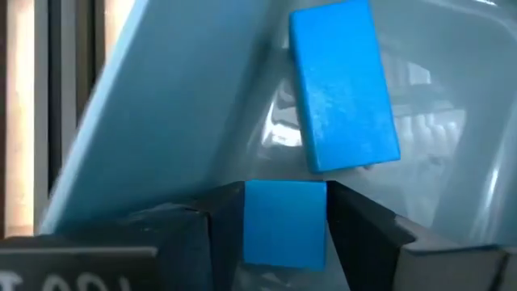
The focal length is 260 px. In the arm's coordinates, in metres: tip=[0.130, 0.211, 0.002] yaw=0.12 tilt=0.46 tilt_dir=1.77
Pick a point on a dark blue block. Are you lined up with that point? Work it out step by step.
Dark blue block: pixel (284, 233)
Spot straight below the gripper: (285, 194)
Offset right in the picture ≈ -0.001 m
Offset up in the picture ≈ -0.013 m
Picture right, in the arm's axes = (cos(yaw), sin(yaw)) = (cos(0.12), sin(0.12)) = (0.993, 0.120)
Picture up, in the arm's axes = (-sin(yaw), cos(yaw)) = (-0.120, 0.993)
Move = offset right * picture right + offset up * picture up = -0.001 * (0.993, 0.120) + (-0.013) * (-0.120, 0.993) = (0.001, -0.013) m
Goal = tip + move = (0.130, 0.211) + (0.001, -0.013) = (0.131, 0.198) m
Length of the move = sqrt(0.001^2 + (-0.013)^2) = 0.013 m
Lined up (within 0.02 m)? 0.013 < 0.02, so yes
